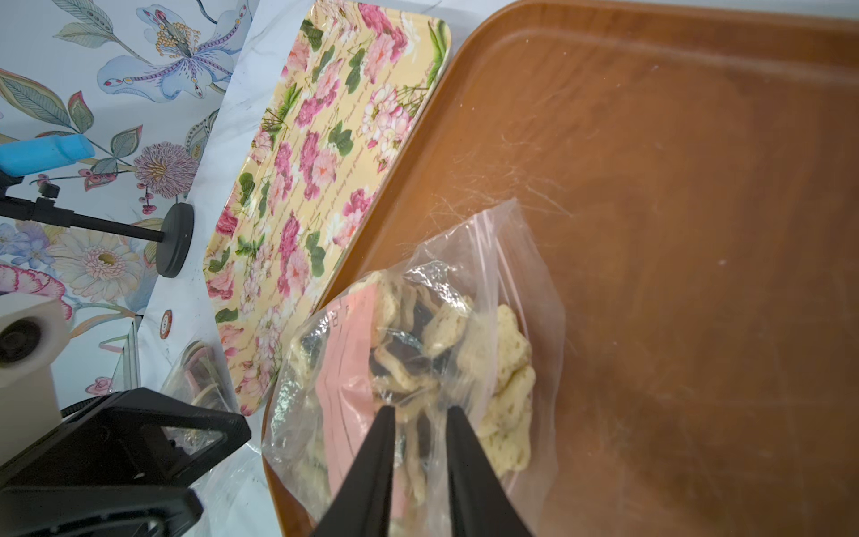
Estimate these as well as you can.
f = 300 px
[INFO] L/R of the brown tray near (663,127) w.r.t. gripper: right
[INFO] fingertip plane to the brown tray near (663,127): 5.6 cm
